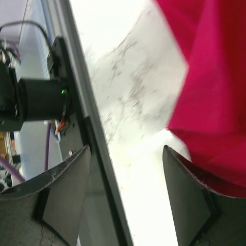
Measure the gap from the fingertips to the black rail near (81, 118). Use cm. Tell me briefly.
Distance from the claw tips to the black rail near (81, 118) is estimated at 14.9 cm.

